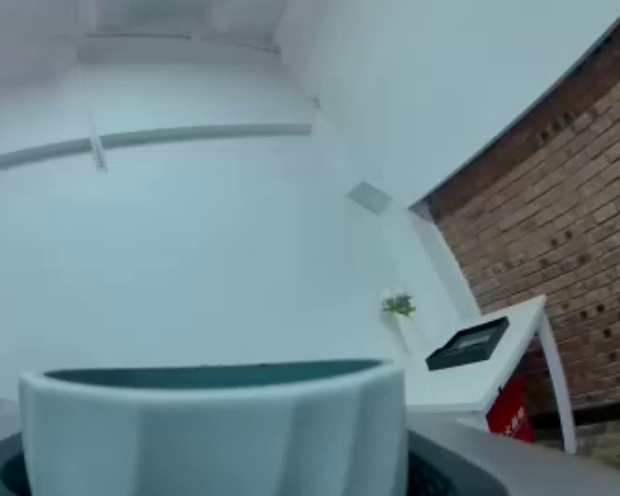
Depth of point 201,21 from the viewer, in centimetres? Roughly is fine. 157 centimetres
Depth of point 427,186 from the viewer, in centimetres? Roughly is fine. 145 centimetres
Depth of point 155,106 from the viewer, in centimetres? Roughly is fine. 115 centimetres
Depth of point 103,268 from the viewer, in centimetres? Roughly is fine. 77 centimetres
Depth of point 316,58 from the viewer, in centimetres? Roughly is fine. 171 centimetres
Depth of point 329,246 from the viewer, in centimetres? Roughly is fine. 135 centimetres
